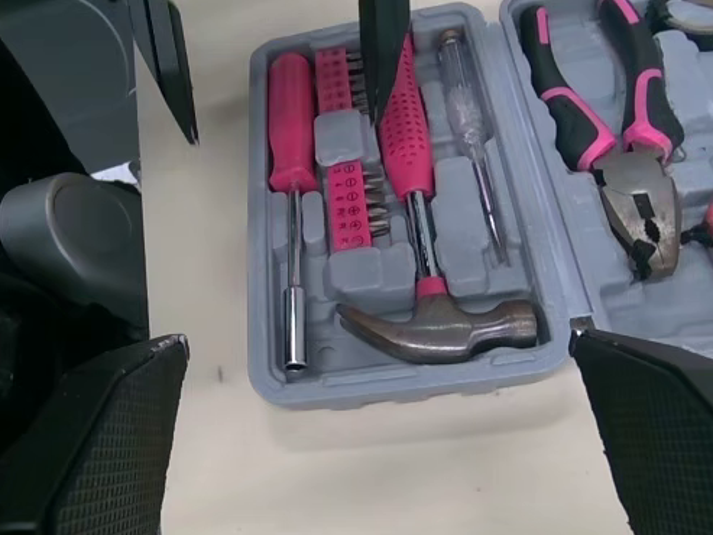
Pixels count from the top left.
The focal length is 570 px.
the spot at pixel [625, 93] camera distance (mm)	261
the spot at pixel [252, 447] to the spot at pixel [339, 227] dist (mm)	100
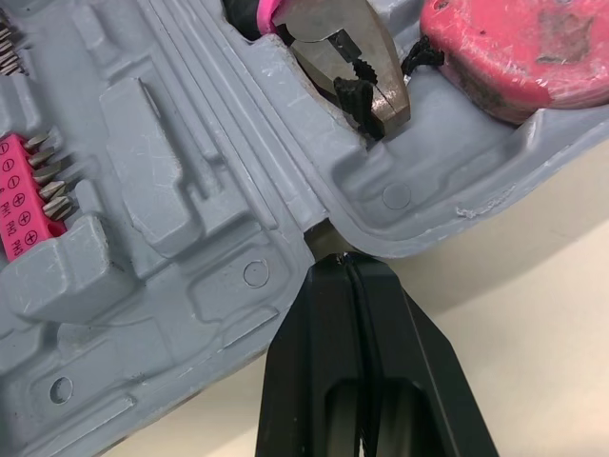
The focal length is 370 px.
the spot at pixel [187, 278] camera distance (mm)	120
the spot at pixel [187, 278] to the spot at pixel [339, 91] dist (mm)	75
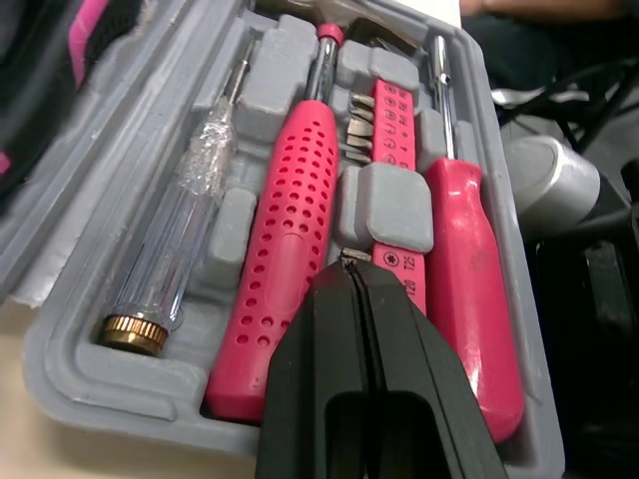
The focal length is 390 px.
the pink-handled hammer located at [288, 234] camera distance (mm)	100
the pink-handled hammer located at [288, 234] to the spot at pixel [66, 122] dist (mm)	65
